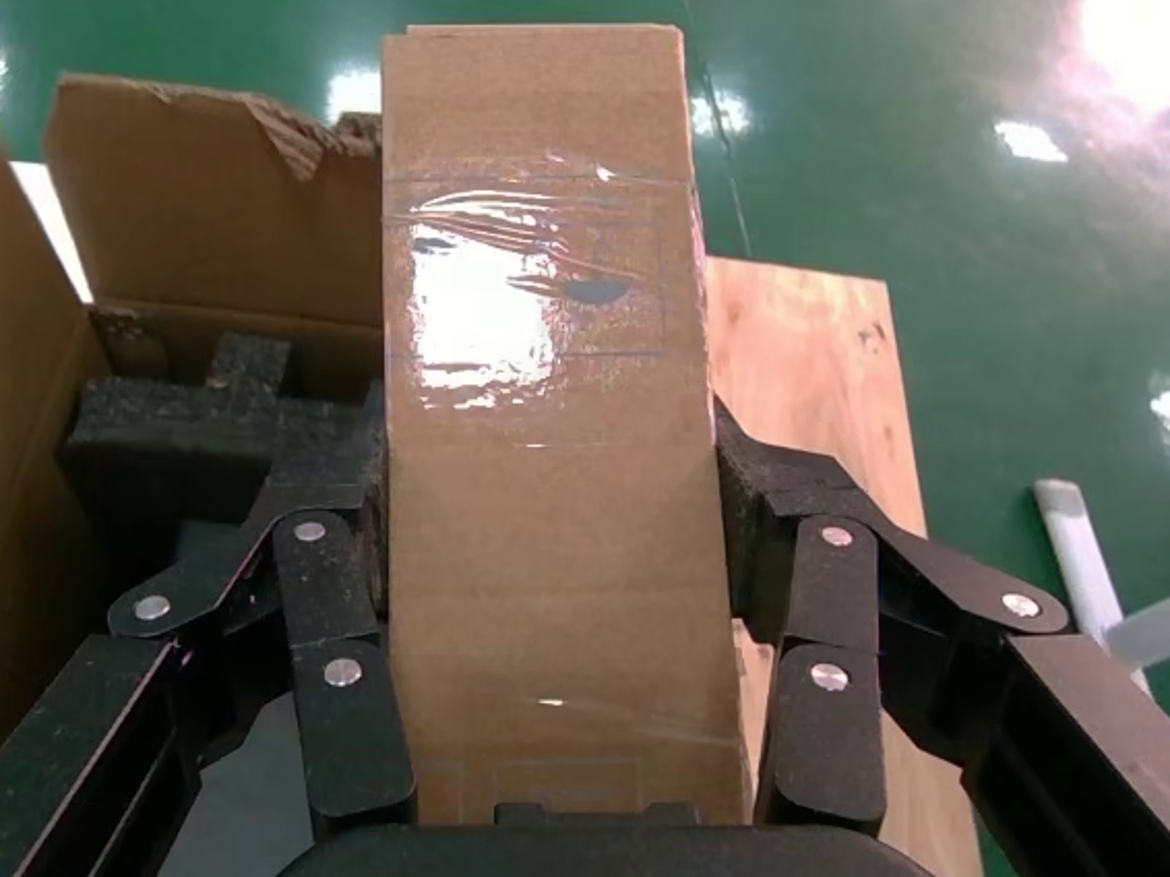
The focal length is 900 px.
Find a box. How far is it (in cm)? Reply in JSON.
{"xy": [561, 652], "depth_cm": 13.8}
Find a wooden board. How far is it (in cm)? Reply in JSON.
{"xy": [798, 325], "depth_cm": 132.7}
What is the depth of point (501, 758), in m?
0.135
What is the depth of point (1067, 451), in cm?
143.7
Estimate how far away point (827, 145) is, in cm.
168.0
